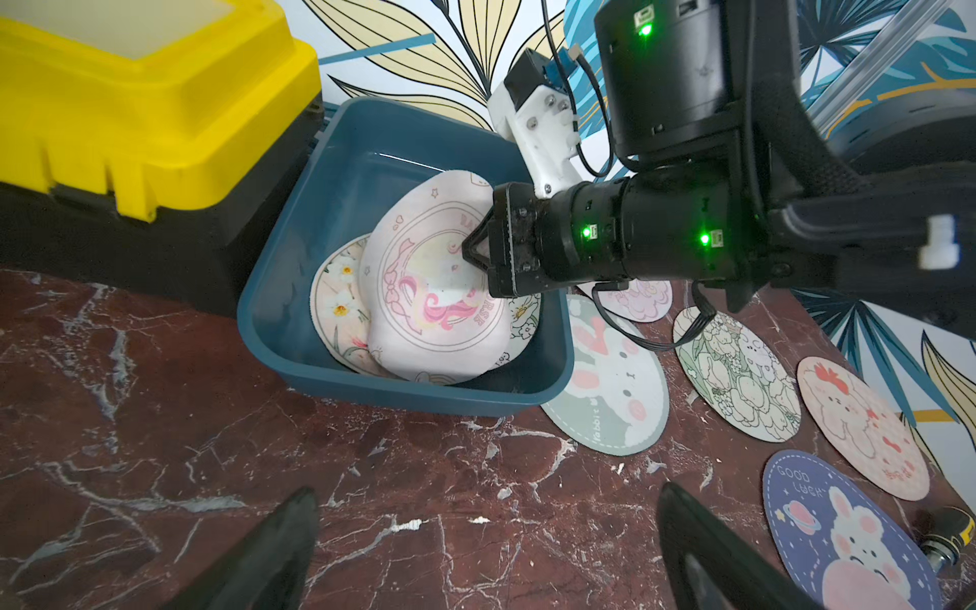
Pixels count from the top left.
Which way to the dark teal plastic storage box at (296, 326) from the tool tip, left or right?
Left
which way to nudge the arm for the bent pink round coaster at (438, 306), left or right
Left
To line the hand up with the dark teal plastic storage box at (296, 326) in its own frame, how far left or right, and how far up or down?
Left by 16.3 cm, down by 6.1 cm
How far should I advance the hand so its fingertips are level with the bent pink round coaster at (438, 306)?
20.6 cm
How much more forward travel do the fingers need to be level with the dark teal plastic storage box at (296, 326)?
19.0 cm
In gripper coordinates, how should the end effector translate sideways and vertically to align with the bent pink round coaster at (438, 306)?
Left by 4.3 cm, down by 5.1 cm
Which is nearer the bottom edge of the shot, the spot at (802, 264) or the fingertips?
The fingertips
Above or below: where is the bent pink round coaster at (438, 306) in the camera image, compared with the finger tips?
Above
